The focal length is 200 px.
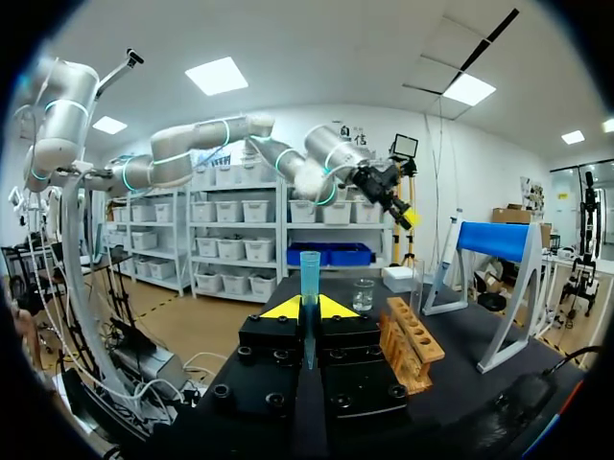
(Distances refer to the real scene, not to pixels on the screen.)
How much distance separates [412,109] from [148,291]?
4644 mm

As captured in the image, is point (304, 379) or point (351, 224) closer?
point (304, 379)

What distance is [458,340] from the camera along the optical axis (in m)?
0.31

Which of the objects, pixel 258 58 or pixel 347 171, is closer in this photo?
pixel 347 171

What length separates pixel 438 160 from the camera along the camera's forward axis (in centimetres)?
241.0

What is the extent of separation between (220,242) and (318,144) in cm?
192.8

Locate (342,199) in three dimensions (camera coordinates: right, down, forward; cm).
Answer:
(30.3, -22.9, 190.1)

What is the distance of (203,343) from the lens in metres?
1.29

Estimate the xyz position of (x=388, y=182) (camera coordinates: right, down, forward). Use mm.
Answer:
(186, -100, 458)

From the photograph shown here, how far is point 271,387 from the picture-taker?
2.07 inches

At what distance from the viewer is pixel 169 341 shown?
1.18 m

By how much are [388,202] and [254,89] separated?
98.73 inches

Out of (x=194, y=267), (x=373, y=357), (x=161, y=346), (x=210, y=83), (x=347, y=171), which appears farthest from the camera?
(x=194, y=267)

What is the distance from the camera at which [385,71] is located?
5.428ft

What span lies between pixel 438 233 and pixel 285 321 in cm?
297.6

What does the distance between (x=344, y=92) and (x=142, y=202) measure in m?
3.64

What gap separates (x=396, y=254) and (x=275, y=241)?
51.16 inches

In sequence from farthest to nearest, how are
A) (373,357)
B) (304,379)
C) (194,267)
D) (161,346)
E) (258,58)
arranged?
1. (194,267)
2. (258,58)
3. (161,346)
4. (304,379)
5. (373,357)

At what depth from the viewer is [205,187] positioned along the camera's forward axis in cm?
210.8

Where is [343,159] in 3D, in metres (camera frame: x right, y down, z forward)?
(0.083, -0.163, 0.491)

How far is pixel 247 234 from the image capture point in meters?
2.56

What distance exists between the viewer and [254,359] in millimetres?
68
